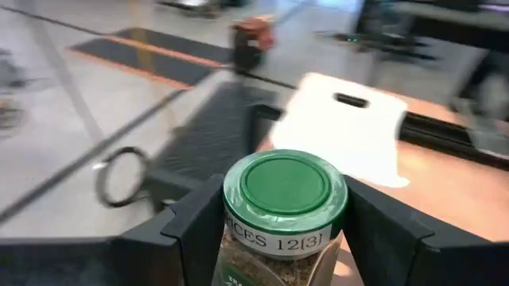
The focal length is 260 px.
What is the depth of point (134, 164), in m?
1.40
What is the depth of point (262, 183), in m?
0.09
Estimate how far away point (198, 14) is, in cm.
372.4
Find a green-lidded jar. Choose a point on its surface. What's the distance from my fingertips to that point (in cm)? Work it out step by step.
Where the fingertips would meet: pixel (280, 190), depth ≈ 11.0 cm
Green-lidded jar: pixel (285, 195), depth ≈ 8.4 cm
Forward = object depth - fingertip depth = 8.4 - 11.0 = -2.6 cm
Right of the fingertips ≈ -0.1 cm
Down from the fingertips ≈ -0.3 cm
Straight-line distance = √(forward² + right² + down²) = √((-2.6)² + (-0.1)² + (-0.3)²) = 2.6 cm
